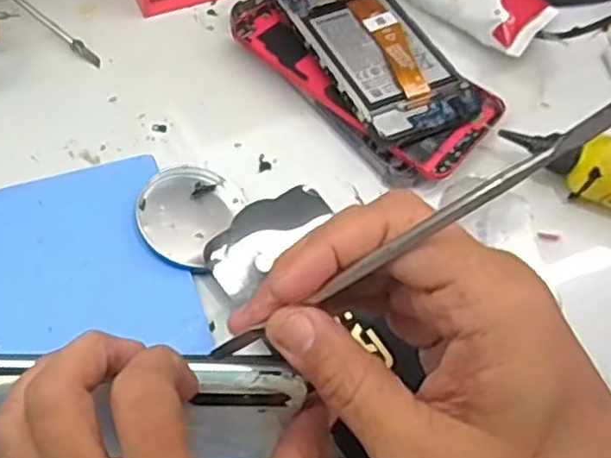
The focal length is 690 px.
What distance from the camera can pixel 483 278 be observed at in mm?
224

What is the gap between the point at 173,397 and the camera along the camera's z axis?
23.1 centimetres

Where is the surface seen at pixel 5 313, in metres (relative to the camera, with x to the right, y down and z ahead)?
(-0.156, 0.044, 0.342)

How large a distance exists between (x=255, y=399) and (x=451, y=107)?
0.226m

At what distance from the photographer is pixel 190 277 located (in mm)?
369

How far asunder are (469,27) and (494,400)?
32.6 centimetres

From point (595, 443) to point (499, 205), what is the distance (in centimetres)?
21.5

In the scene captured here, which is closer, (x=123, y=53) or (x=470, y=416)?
(x=470, y=416)

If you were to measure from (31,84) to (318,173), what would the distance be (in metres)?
0.190

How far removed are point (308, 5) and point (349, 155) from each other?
108 millimetres

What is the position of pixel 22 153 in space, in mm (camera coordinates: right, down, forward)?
(-172, -46, 396)

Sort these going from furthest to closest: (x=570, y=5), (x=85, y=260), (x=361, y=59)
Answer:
1. (x=570, y=5)
2. (x=361, y=59)
3. (x=85, y=260)

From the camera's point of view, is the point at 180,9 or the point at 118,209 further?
the point at 180,9

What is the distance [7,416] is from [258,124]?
0.837ft

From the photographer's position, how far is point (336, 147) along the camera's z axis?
0.432 meters

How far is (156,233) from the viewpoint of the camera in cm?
37.3

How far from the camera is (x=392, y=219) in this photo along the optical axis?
231 millimetres

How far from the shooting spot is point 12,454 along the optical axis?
0.734 feet

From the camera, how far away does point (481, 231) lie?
0.420m

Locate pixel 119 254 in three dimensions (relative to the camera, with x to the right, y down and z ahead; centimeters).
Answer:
(-10.3, 1.4, 37.0)

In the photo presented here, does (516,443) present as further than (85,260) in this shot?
No

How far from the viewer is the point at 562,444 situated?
0.225 m

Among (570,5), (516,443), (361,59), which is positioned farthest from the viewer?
(570,5)
